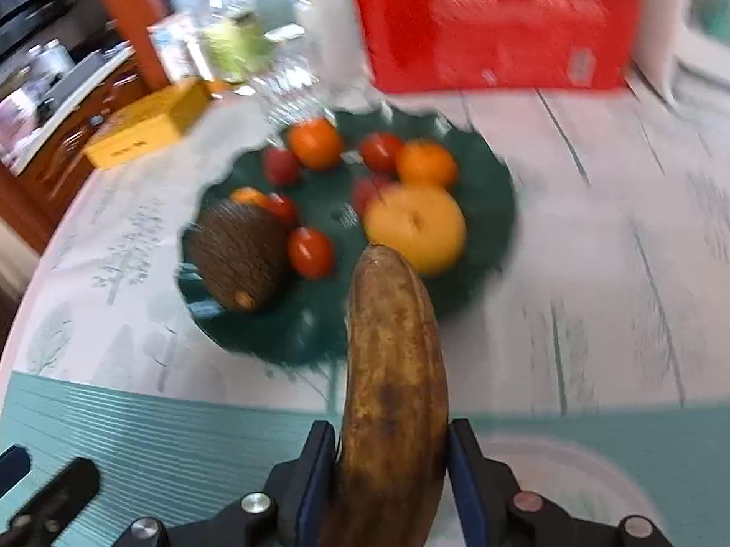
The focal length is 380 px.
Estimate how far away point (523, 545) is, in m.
0.068
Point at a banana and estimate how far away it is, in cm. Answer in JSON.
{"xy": [386, 482], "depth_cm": 10.0}
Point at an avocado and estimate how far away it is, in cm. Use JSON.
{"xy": [238, 243], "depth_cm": 19.9}
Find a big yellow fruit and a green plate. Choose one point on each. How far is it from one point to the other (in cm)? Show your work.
Big yellow fruit: pixel (417, 221), depth ≈ 19.1 cm
Green plate: pixel (303, 327), depth ≈ 22.2 cm
Offset in the image plane ≈ 8.6 cm
Depth offset = 22.2 - 19.1 = 3.1 cm
Distance = √(offset in the image plane² + depth offset²) = √(8.6² + 3.1²) = 9.1 cm
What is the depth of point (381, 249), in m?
0.137
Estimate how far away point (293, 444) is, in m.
0.200
